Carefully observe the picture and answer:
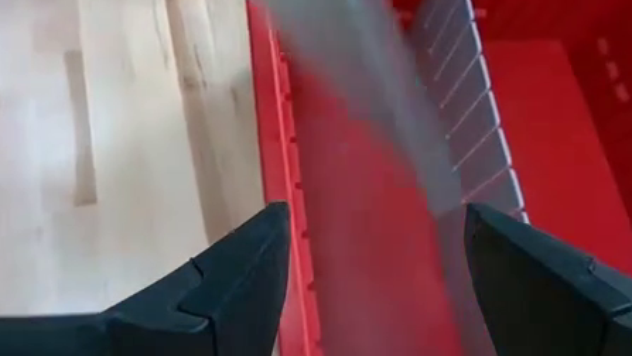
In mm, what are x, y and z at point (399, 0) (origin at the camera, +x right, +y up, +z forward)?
(90, 191, 480)

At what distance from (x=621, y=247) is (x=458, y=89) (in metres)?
0.291

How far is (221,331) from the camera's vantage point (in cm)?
6.4

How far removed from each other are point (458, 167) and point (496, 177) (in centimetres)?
6.8

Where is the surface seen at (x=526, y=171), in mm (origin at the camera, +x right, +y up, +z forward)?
(249, 8, 529)

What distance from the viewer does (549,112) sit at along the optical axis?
0.556m

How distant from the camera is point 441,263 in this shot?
1.596 feet

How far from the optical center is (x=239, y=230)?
9.0 cm

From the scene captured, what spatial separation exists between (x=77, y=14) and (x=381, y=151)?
36.8 cm

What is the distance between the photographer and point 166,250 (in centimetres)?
45.0

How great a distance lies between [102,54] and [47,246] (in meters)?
0.207

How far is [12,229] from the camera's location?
426 mm

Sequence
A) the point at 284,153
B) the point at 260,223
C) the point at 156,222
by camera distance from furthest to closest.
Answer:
the point at 156,222
the point at 284,153
the point at 260,223

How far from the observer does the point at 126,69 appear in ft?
1.642

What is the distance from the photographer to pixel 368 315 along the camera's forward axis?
1.515ft

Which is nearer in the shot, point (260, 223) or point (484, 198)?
point (260, 223)

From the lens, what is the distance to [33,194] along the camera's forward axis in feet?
1.443

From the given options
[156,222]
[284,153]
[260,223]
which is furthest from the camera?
[156,222]

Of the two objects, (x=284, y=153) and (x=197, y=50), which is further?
(x=197, y=50)

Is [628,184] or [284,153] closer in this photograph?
[284,153]

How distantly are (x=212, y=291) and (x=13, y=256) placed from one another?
1.424ft

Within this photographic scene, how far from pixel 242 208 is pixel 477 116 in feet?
0.816

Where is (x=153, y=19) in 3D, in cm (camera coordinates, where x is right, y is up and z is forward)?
(-18.6, 18.3, 52.8)
